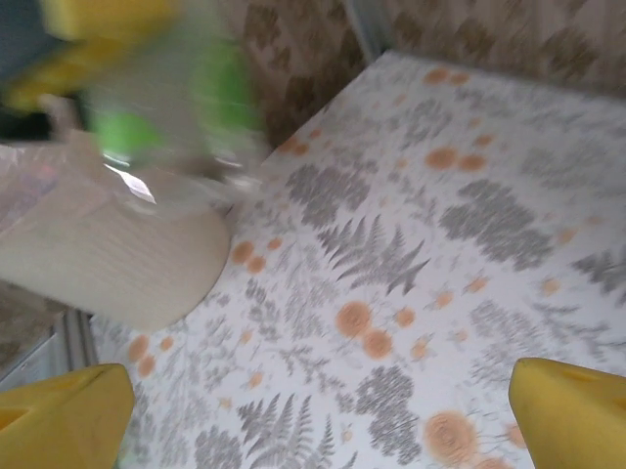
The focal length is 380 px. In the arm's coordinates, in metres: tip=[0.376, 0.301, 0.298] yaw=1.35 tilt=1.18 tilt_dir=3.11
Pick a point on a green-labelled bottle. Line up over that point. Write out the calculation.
Green-labelled bottle: at (187, 98)
Going straight down, the gripper lands: below the picture
Gap right in the picture ~ -0.028 m
Gap up in the picture ~ 0.086 m
Picture right, in the arm's axes = (cos(yaw), sin(yaw)) = (cos(1.35), sin(1.35)) = (0.219, 0.976)
Picture up, in the arm's axes = (-sin(yaw), cos(yaw)) = (-0.976, 0.219)
Move = gap right * picture right + gap up * picture up = -0.028 * (0.219, 0.976) + 0.086 * (-0.976, 0.219) = (-0.090, -0.008) m
Goal = tip + move = (0.376, 0.301) + (-0.090, -0.008) = (0.286, 0.293) m
Length of the move = sqrt((-0.090)**2 + (-0.008)**2) = 0.090 m
Already lined up (within 0.02 m)? 0.090 >= 0.02, so no
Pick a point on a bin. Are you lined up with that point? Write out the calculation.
Bin: at (117, 265)
Going straight down, the gripper lands: below the picture
Gap right in the picture ~ -0.299 m
Gap up in the picture ~ 0.213 m
Picture right, in the arm's axes = (cos(yaw), sin(yaw)) = (cos(1.35), sin(1.35)) = (0.219, 0.976)
Picture up, in the arm's axes = (-sin(yaw), cos(yaw)) = (-0.976, 0.219)
Move = gap right * picture right + gap up * picture up = -0.299 * (0.219, 0.976) + 0.213 * (-0.976, 0.219) = (-0.273, -0.245) m
Goal = tip + move = (0.376, 0.301) + (-0.273, -0.245) = (0.103, 0.056) m
Length of the move = sqrt((-0.273)**2 + (-0.245)**2) = 0.367 m
Lined up (within 0.02 m)? 0.367 >= 0.02, so no
